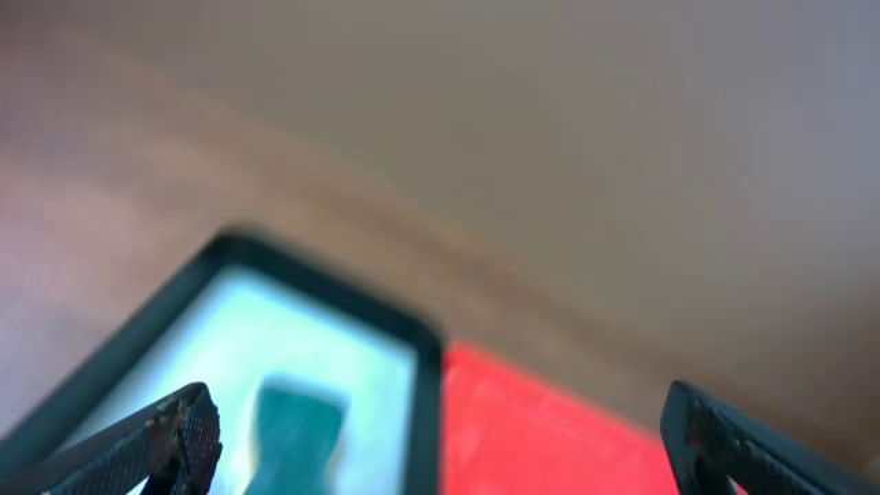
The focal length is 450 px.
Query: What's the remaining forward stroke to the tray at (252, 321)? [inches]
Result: 7.6 inches
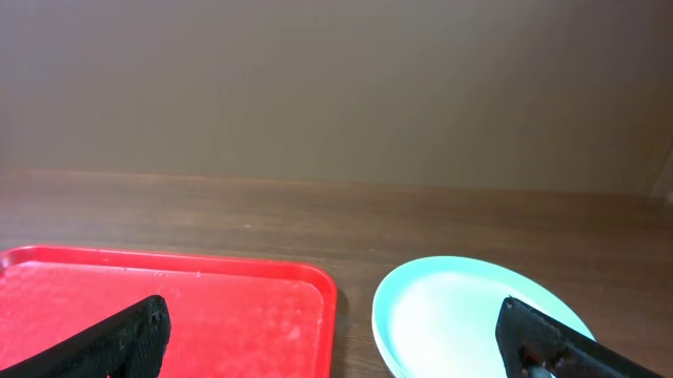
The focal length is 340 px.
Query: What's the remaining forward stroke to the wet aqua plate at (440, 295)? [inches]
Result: 8.2 inches
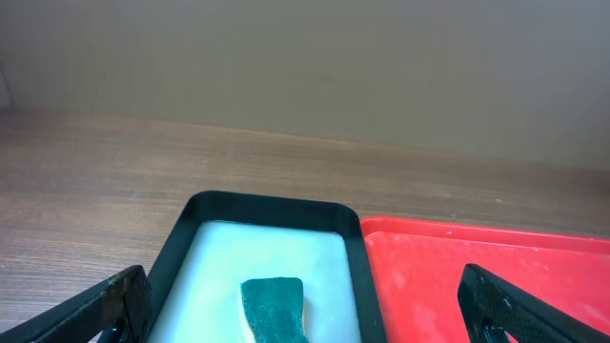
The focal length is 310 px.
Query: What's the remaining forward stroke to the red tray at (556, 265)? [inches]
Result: 8.5 inches
